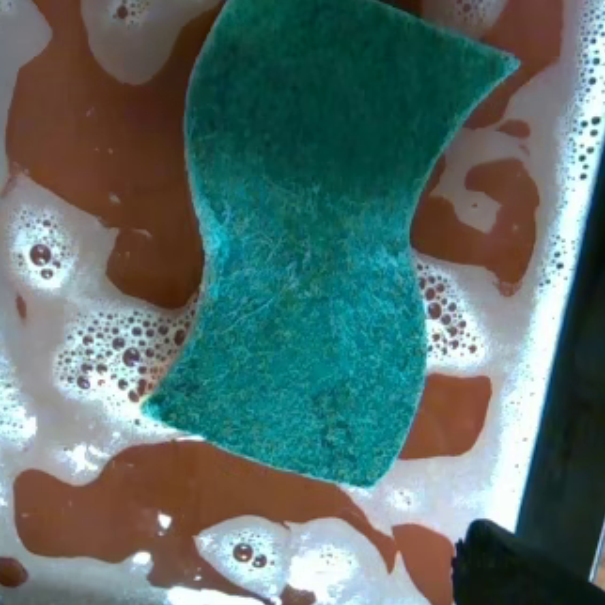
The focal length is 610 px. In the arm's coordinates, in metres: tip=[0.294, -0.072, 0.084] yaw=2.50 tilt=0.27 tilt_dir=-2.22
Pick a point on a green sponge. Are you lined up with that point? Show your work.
Green sponge: pixel (337, 89)
Going straight down, the gripper lands at: (215, 420)
Offset right in the picture ~ 0.027 m
Offset up in the picture ~ 0.080 m
Picture right, in the arm's axes = (cos(yaw), sin(yaw)) = (cos(2.50), sin(2.50)) = (-0.801, 0.598)
Picture up, in the arm's axes = (-sin(yaw), cos(yaw)) = (-0.598, -0.801)
Move = offset right * picture right + offset up * picture up = 0.027 * (-0.801, 0.598) + 0.080 * (-0.598, -0.801) = (-0.069, -0.048) m
Goal = tip + move = (0.294, -0.072) + (-0.069, -0.048) = (0.225, -0.120) m
Length of the move = sqrt((-0.069)**2 + (-0.048)**2) = 0.084 m
Lined up (within 0.02 m)? 0.084 >= 0.02, so no
